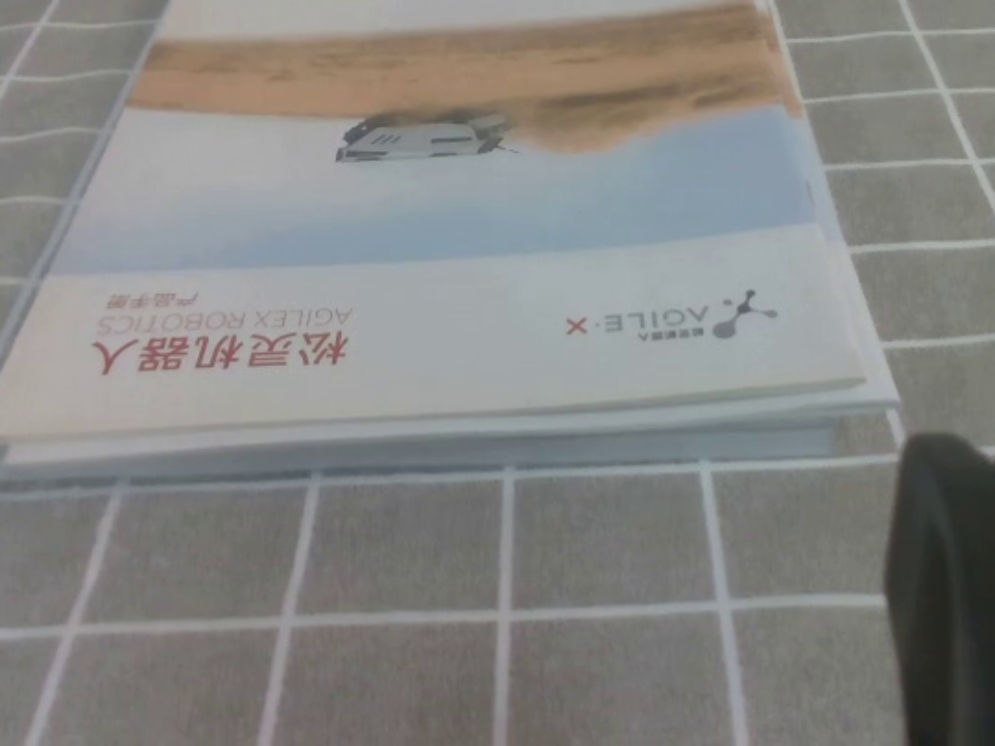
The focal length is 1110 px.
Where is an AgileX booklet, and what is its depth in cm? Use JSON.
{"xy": [462, 172], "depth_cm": 33.5}
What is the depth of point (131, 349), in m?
0.287
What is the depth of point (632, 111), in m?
0.350
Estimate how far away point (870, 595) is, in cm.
24.3
